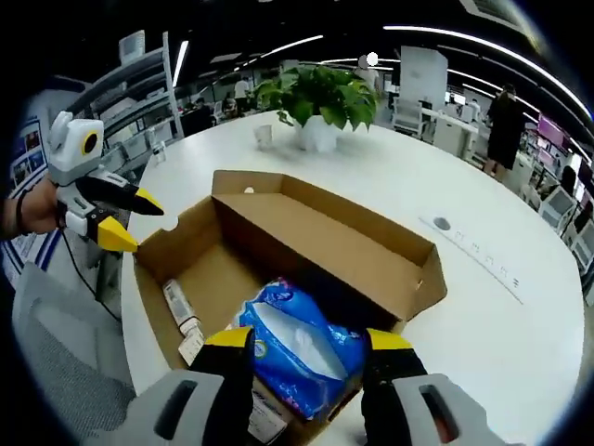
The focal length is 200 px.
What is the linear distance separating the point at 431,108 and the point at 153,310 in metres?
5.52

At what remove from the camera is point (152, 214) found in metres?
0.19

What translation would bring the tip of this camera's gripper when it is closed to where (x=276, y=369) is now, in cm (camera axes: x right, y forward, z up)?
(-3.7, 1.3, -5.7)

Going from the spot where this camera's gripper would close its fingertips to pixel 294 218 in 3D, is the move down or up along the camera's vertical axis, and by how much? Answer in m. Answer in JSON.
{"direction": "up", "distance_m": 0.082}

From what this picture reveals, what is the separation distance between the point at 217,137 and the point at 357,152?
797 millimetres

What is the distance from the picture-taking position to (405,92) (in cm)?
346.1

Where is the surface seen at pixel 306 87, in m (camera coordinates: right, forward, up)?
(0.002, 0.402, 0.392)

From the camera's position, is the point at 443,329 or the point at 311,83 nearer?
the point at 443,329

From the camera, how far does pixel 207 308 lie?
0.739 feet

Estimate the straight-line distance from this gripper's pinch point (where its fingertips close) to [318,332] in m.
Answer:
0.04

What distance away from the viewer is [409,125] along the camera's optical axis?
2342mm

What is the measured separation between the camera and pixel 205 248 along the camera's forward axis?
29.3cm

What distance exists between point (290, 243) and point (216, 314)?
0.14 meters

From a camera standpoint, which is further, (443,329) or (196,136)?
(196,136)

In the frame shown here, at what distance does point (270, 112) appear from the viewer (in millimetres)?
1391

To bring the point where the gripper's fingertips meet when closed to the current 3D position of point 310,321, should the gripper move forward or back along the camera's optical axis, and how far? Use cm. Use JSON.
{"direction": "forward", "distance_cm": 3.7}

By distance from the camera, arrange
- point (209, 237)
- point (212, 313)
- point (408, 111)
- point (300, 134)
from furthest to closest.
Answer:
point (408, 111), point (300, 134), point (209, 237), point (212, 313)

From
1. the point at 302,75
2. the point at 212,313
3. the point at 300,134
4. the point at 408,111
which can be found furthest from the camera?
the point at 408,111

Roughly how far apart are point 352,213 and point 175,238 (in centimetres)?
27.1

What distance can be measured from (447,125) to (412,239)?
289.8 centimetres

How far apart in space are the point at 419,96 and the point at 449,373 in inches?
216.94

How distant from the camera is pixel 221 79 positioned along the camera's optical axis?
399.3cm

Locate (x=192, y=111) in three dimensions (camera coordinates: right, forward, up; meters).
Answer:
(-1.467, 1.836, 1.638)

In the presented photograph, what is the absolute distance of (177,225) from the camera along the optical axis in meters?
0.24

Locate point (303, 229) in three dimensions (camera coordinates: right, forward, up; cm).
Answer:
(-0.4, 24.0, 1.0)

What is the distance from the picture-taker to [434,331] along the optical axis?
7.50 inches
